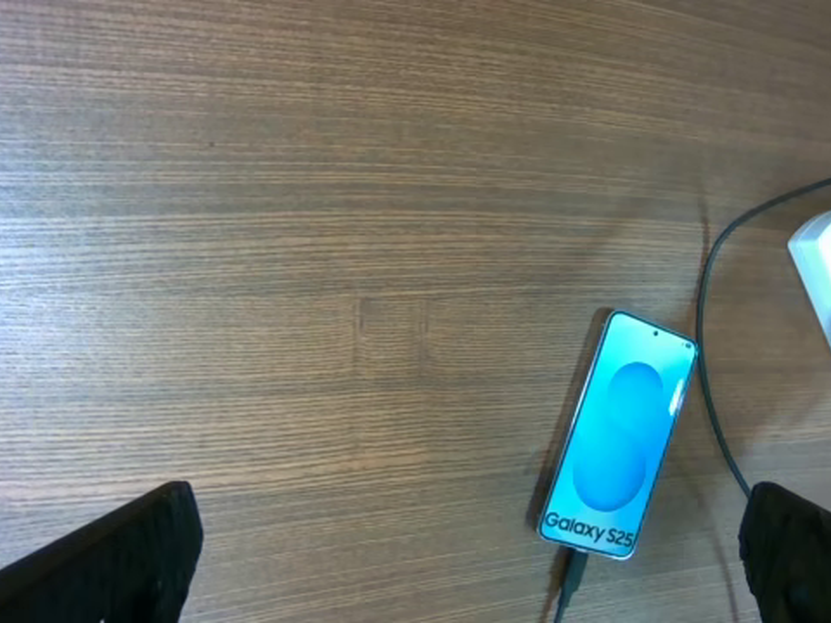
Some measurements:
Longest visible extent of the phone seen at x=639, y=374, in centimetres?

14.6 centimetres

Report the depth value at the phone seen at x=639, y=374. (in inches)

13.8 inches

